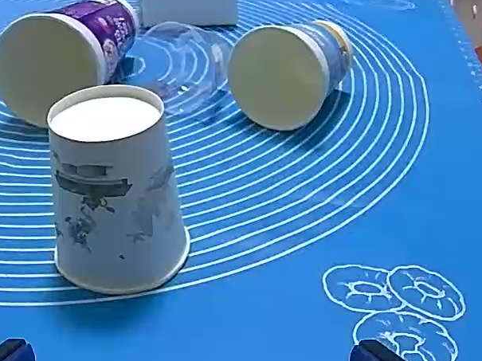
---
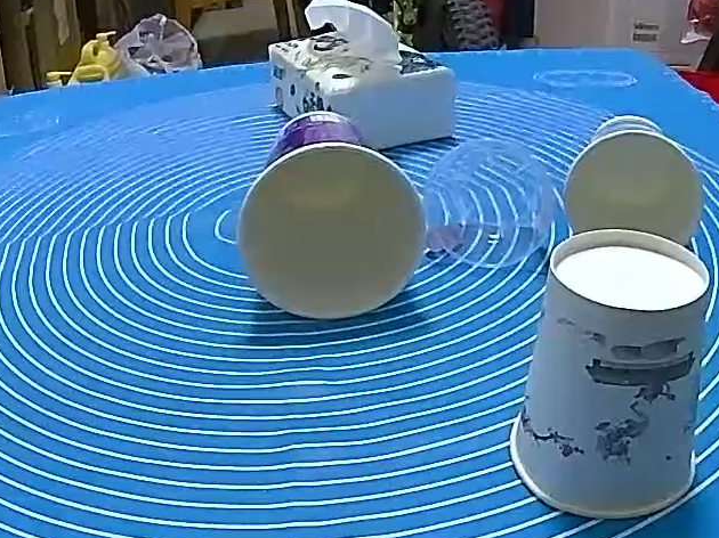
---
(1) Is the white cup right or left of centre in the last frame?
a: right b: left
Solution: a
